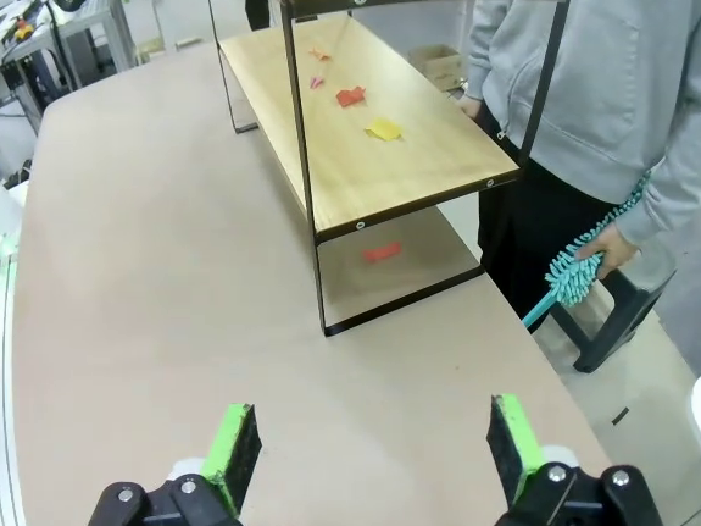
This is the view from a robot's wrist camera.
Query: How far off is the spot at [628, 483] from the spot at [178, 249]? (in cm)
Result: about 55.9 centimeters
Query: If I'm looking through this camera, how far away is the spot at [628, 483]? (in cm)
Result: about 7.8 centimeters
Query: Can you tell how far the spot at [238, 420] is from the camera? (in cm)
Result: about 13.2 centimeters
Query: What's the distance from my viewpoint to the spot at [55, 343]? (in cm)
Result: about 48.3 centimeters
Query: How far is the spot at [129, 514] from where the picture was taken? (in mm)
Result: about 82 millimeters
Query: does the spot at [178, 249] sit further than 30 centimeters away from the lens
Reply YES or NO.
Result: YES
